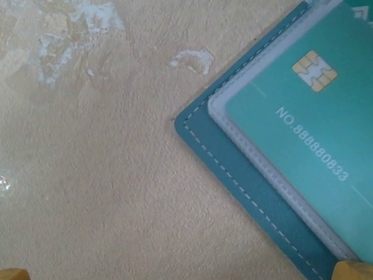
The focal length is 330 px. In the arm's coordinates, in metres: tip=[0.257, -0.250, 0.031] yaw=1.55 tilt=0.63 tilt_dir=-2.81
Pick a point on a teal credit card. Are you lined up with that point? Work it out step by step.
Teal credit card: pixel (328, 121)
Spot straight below the gripper: (189, 268)
Offset right in the image ≈ 0.043 m
Offset up in the image ≈ 0.045 m
Image right, in the arm's axes = (cos(yaw), sin(yaw)) = (cos(1.55), sin(1.55)) = (0.021, 1.000)
Image up, in the arm's axes = (-sin(yaw), cos(yaw)) = (-1.000, 0.021)
Move = offset right × image right + offset up × image up = 0.043 × (0.021, 1.000) + 0.045 × (-1.000, 0.021) = (-0.044, 0.044) m
Goal = tip + move = (0.257, -0.250) + (-0.044, 0.044) = (0.213, -0.206) m
Length of the move = √((-0.044)² + 0.044²) = 0.062 m
Lined up (within 0.02 m)? 0.062 ≥ 0.02, so no
